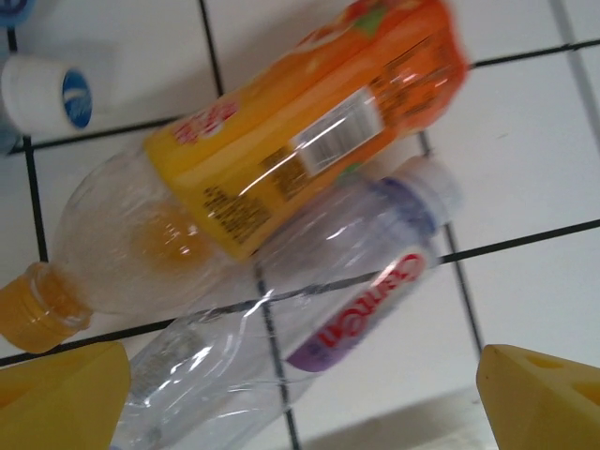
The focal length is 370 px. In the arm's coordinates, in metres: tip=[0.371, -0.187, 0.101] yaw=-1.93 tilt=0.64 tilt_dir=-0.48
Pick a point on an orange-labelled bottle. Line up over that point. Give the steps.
Orange-labelled bottle: pixel (300, 141)
Where the gripper would land: (293, 342)
Gap right in the picture ~ 0.001 m
Gap up in the picture ~ 0.071 m
Picture right, in the arm's axes = (cos(yaw), sin(yaw)) = (cos(-1.93), sin(-1.93)) = (-0.352, -0.936)
Picture up, in the arm's axes = (-sin(yaw), cos(yaw)) = (0.936, -0.352)
Move = gap right * picture right + gap up * picture up = 0.001 * (-0.352, -0.936) + 0.071 * (0.936, -0.352) = (0.066, -0.026) m
Target = tip + move = (0.371, -0.187) + (0.066, -0.026) = (0.437, -0.213) m
Distance to move = sqrt(0.066**2 + (-0.026)**2) = 0.071 m
Lined up already (within 0.02 m)? 0.071 >= 0.02, so no
